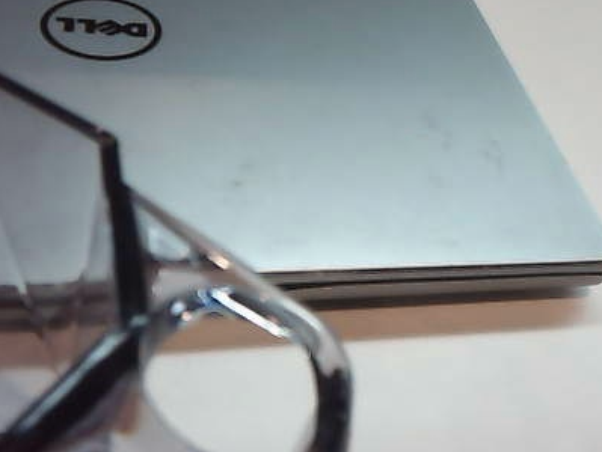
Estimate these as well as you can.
Roughly how far is the surface at x=359, y=110 from the surface at x=359, y=329 in the actual scene? (in metres)
Somewhere around 0.083 metres.

Tell me the distance from the camera to the surface at x=555, y=213. (in metres)
Its depth is about 0.224 metres.

Which one's nearer, the surface at x=402, y=342 or the surface at x=5, y=386?
The surface at x=5, y=386, I think.

From where this photo was taken, how far away is the surface at x=359, y=110? (in metres)
It's about 0.245 metres away.

Compute the norm of the vector from the surface at x=5, y=386 to the surface at x=402, y=342. (in metres)
Close to 0.104 metres.

